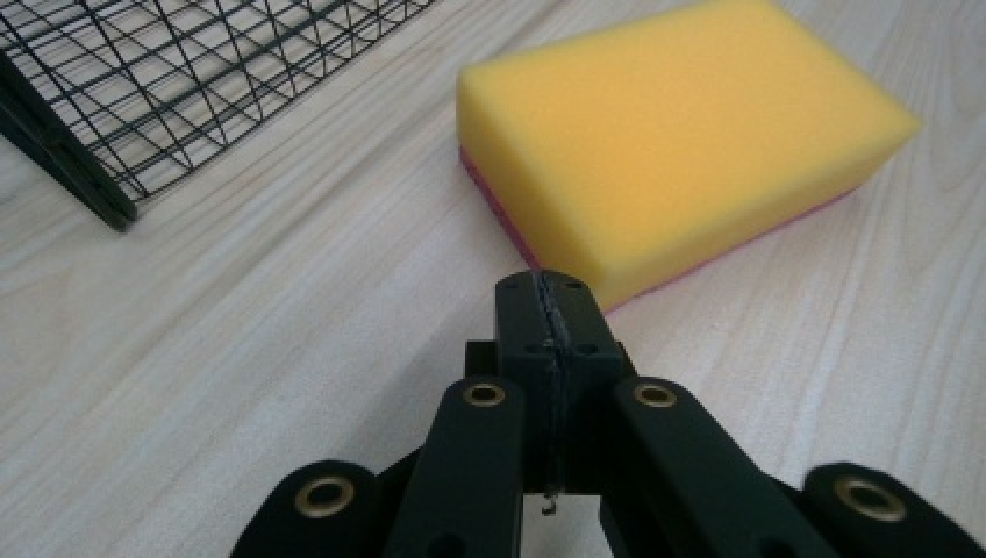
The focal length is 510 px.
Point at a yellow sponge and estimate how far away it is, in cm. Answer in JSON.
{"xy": [661, 133], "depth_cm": 12.9}
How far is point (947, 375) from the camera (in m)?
0.14
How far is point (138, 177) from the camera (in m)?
0.14
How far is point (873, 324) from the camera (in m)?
0.14
